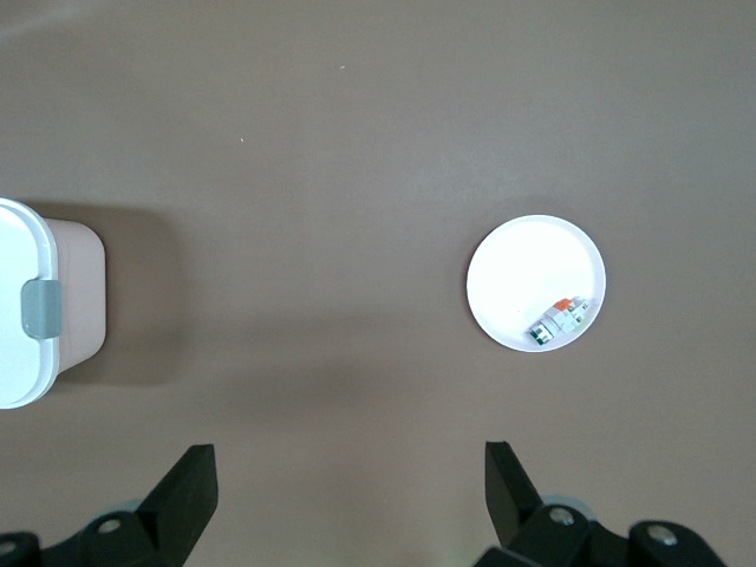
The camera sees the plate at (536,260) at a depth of 62.0 centimetres.
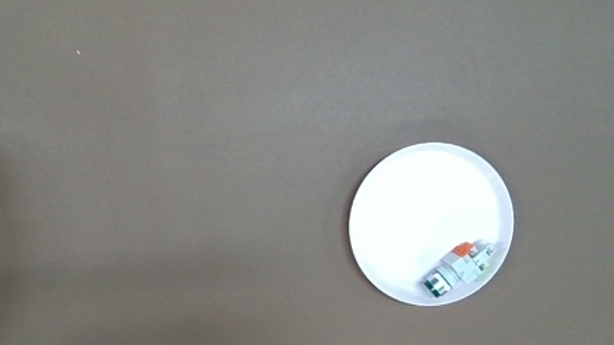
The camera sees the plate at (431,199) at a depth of 61.6 centimetres.
